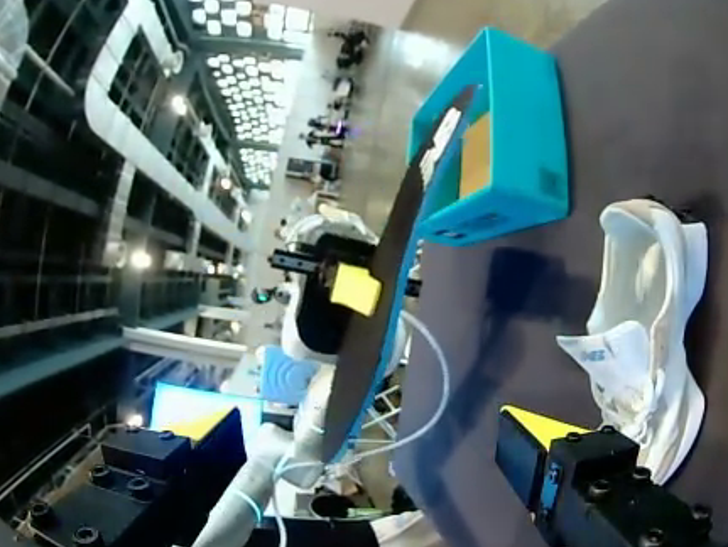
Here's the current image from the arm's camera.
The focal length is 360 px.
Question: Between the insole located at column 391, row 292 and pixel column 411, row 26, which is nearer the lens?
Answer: insole located at column 391, row 292

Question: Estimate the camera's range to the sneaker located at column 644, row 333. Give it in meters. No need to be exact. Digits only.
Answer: 0.2

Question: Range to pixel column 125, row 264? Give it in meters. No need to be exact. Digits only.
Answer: 6.0

